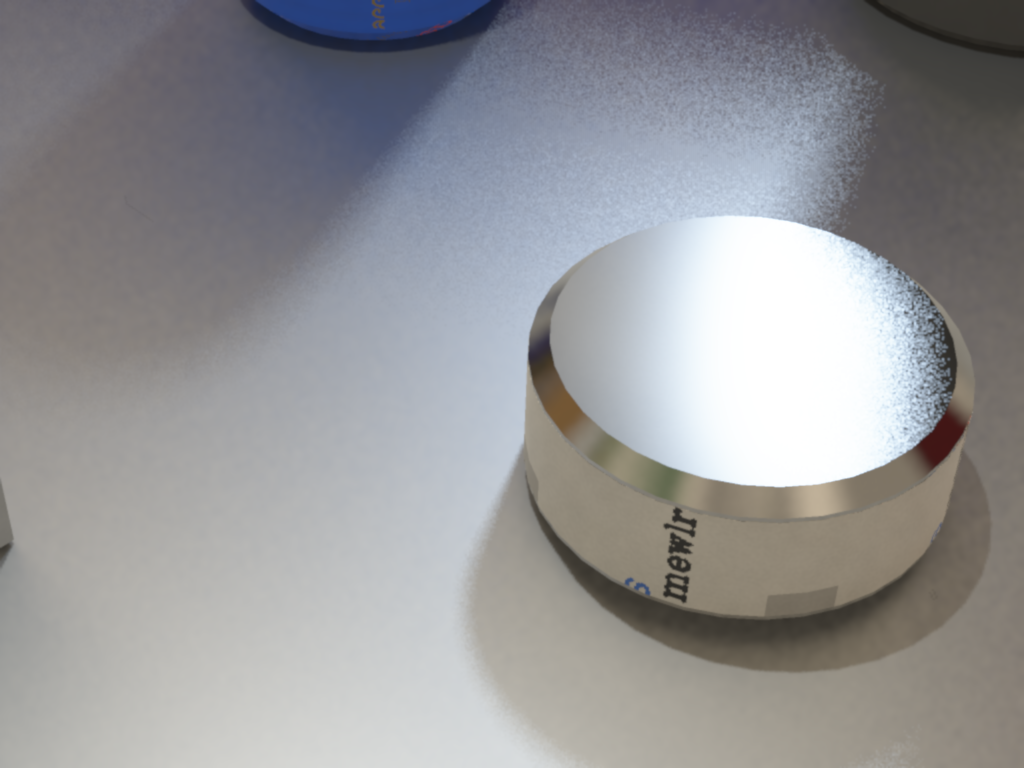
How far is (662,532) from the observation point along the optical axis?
1.138 feet

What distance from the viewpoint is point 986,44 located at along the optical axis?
0.508 metres

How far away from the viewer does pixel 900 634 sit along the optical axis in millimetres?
360

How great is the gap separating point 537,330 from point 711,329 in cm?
3.3

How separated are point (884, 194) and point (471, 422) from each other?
0.414 feet

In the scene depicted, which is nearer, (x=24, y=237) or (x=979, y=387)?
(x=979, y=387)

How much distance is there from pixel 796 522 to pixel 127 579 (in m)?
0.126

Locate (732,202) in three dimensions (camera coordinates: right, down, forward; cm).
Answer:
(5.2, -4.3, 45.6)

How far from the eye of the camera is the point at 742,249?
1.271 feet

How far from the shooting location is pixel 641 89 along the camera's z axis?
1.608ft

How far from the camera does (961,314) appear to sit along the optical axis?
16.87 inches

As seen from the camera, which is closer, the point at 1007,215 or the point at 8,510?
the point at 8,510

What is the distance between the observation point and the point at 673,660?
354 mm

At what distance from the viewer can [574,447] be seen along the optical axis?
351mm

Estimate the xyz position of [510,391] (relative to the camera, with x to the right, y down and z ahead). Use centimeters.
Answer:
(0.0, 0.2, 40.6)

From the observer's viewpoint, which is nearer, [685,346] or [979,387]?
[685,346]

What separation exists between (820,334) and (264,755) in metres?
0.130
